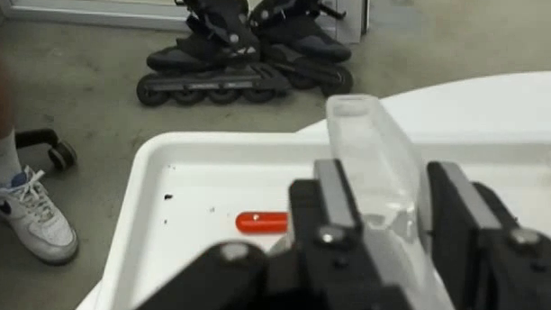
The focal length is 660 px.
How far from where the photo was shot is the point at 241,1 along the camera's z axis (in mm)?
1752

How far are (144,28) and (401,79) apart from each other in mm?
802

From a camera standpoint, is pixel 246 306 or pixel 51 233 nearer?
pixel 246 306

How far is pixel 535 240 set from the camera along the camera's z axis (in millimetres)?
130

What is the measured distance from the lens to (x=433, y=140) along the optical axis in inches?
21.36

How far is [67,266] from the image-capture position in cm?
147.6

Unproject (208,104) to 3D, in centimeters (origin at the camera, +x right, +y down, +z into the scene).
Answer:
(-18.3, -13.6, 178.6)

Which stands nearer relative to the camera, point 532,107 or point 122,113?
point 532,107

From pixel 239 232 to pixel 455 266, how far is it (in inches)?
14.98

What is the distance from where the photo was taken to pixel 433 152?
54.4 centimetres

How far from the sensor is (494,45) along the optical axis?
5.968 feet

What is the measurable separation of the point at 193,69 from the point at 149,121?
18.3 centimetres

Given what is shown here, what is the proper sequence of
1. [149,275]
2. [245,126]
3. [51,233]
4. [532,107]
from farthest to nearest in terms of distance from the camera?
[245,126], [51,233], [532,107], [149,275]

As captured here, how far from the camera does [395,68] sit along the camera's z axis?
5.872 ft

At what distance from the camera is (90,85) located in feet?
6.16

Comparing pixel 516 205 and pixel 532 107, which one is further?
pixel 532 107

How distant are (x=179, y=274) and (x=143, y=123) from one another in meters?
1.68

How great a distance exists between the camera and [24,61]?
1.97 meters

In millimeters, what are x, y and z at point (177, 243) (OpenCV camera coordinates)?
(-77, 70, 519)

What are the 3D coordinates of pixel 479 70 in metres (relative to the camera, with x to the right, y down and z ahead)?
(0.538, -0.223, 1.750)

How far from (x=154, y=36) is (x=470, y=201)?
1.94 meters

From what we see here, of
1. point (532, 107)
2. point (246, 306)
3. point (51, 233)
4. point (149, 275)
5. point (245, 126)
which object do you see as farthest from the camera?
point (245, 126)

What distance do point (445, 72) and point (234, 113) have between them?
571mm
